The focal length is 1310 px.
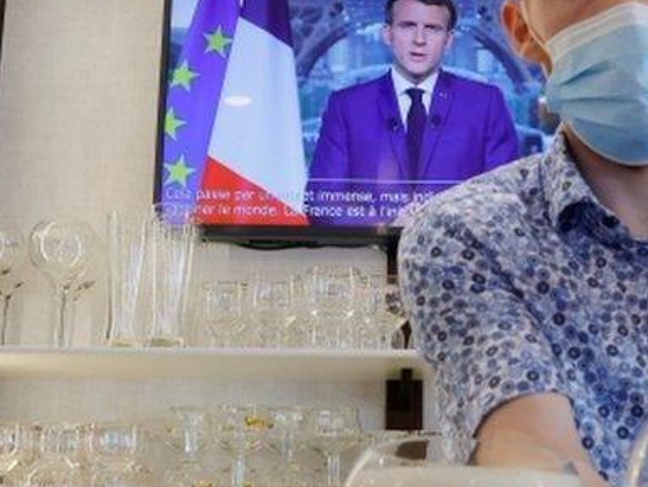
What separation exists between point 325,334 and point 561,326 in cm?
185

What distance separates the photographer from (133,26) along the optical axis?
143 inches

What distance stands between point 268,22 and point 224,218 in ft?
1.76

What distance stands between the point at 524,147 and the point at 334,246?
55cm

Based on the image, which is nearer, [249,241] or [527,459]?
[527,459]

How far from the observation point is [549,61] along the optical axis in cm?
141

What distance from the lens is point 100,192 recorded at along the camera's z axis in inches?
138

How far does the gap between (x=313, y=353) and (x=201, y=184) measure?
0.65 m

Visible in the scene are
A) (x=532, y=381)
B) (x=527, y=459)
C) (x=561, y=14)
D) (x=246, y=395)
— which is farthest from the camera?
(x=246, y=395)

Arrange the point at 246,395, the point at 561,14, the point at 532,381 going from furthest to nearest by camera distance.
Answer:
the point at 246,395
the point at 561,14
the point at 532,381

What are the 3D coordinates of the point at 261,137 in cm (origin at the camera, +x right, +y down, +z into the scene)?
(-15, -27, 336)

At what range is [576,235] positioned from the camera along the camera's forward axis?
1.22 meters

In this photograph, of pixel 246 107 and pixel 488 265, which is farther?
pixel 246 107

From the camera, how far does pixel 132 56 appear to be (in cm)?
361

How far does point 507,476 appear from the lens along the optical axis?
60 centimetres

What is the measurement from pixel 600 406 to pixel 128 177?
8.23ft

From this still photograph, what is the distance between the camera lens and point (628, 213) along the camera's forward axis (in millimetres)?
1285

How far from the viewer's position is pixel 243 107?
11.1ft

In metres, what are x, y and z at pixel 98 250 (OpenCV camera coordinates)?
(-0.52, 0.02, 3.14)

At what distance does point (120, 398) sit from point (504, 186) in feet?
7.18

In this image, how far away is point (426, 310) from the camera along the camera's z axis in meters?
1.16

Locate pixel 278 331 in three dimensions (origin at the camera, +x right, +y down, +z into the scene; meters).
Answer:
(-0.10, 0.20, 3.02)

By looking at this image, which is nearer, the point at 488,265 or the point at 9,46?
the point at 488,265
